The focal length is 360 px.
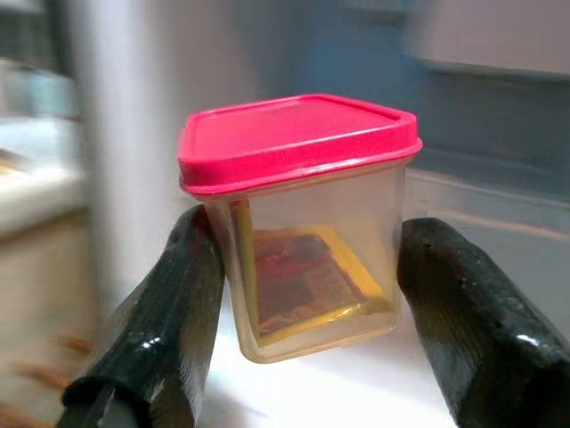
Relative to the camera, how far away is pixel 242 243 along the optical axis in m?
0.084

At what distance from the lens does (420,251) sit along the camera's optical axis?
8.5 cm

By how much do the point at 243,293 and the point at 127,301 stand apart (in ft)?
0.111

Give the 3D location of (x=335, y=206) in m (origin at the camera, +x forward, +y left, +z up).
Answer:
(0.083, -0.012, 0.001)

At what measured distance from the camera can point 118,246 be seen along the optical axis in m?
0.246

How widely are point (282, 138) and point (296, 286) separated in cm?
3.9

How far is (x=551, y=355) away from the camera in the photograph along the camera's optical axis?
0.178 ft

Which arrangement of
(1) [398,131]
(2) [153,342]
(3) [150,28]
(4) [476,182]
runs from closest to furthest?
(2) [153,342]
(1) [398,131]
(3) [150,28]
(4) [476,182]

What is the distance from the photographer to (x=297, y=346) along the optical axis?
10.1cm

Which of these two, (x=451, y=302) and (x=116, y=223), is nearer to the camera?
(x=451, y=302)

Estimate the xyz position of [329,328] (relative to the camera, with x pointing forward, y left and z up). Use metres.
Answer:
(0.100, -0.013, -0.033)

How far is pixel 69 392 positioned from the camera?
0.182 ft

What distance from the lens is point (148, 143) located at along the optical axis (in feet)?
0.740

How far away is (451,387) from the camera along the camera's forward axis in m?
0.069

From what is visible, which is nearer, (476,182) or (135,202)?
(135,202)

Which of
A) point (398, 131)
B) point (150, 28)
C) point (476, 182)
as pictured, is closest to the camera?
point (398, 131)

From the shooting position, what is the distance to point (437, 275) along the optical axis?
3.00 inches

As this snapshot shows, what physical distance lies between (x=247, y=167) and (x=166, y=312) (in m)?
0.031

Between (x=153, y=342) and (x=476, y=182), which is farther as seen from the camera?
(x=476, y=182)

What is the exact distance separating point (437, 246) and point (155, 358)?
0.060 m

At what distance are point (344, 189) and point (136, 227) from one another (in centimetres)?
19.5

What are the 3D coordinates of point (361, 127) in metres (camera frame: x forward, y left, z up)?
(0.080, -0.017, 0.018)

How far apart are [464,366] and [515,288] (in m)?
0.017
